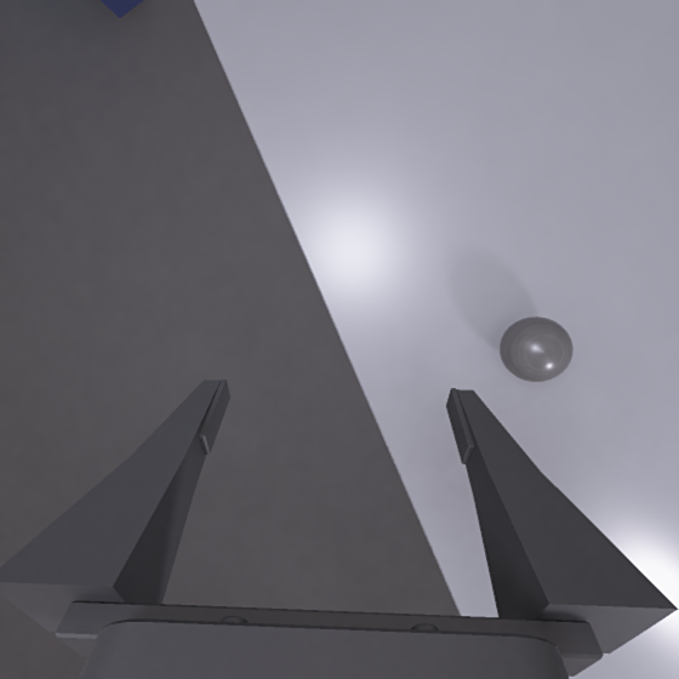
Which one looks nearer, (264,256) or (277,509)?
(264,256)

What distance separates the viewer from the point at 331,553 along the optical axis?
1227 mm

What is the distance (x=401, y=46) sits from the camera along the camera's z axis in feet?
1.14

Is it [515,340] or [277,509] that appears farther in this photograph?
[277,509]

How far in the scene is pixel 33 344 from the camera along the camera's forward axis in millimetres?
1396

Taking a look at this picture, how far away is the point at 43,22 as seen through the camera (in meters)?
1.26

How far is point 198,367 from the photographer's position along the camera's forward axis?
126.3 cm

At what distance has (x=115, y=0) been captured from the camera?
3.753ft

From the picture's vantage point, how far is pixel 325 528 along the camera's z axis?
1.22m

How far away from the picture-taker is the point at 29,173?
1.33 meters

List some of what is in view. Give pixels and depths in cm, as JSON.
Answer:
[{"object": "ball", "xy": [536, 349], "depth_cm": 29.7}]

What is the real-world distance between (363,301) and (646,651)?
0.43 meters

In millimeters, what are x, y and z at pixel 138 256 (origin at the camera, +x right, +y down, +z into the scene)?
(-688, -285, 1270)

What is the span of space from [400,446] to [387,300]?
0.15 m

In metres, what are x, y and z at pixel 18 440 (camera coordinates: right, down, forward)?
(-1.259, 0.398, 1.455)

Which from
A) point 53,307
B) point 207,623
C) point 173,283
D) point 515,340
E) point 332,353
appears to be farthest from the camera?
point 53,307

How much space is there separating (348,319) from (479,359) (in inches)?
5.30

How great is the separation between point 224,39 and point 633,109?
0.39 metres
